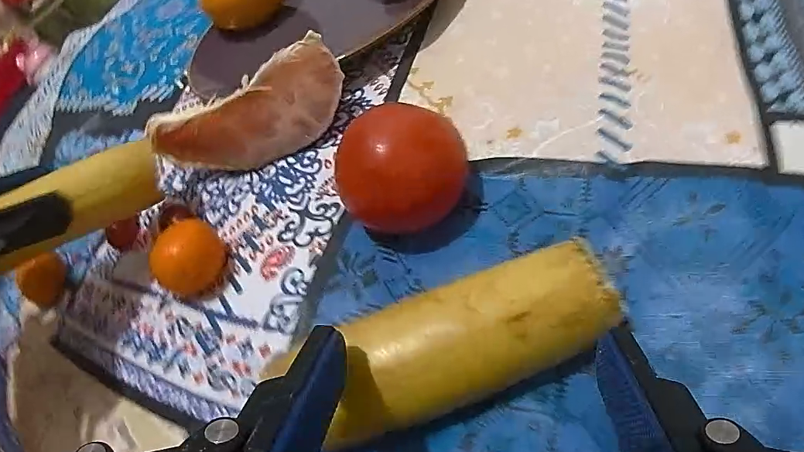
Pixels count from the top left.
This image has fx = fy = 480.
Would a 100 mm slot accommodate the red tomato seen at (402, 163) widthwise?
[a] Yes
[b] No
a
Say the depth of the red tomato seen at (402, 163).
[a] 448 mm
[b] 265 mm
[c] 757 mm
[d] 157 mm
d
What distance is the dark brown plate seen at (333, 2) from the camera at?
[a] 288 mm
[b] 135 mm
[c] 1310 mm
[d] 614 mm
a
